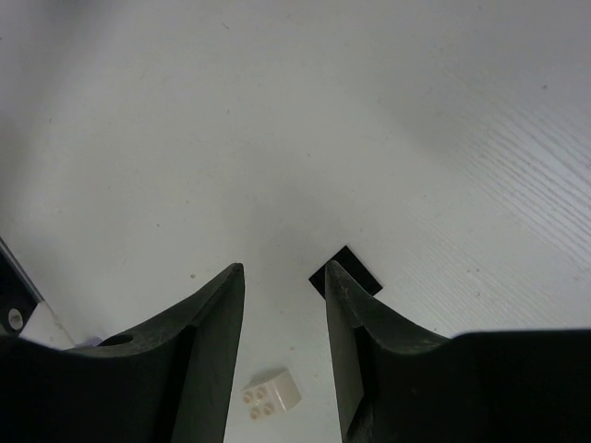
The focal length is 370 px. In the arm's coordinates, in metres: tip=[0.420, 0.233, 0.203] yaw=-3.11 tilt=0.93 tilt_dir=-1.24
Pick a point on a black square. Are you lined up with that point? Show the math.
Black square: at (345, 257)
Spot straight below the gripper: (367, 245)
Offset right in the image: about -0.019 m
Offset up in the image: about -0.010 m
Image right, in the arm's axes = (cos(yaw), sin(yaw)) = (cos(-3.11), sin(-3.11)) = (-1.000, -0.032)
Image up, in the arm's axes = (-sin(yaw), cos(yaw)) = (0.032, -1.000)
Move = offset right * image right + offset up * image up = -0.019 * (-1.000, -0.032) + (-0.010) * (0.032, -1.000) = (0.019, 0.011) m
New position = tip + move = (0.420, 0.233) + (0.019, 0.011) = (0.439, 0.244) m
Length of the move = sqrt(0.019^2 + 0.011^2) = 0.022 m
Lined up (within 0.02 m)? 0.022 >= 0.02, so no
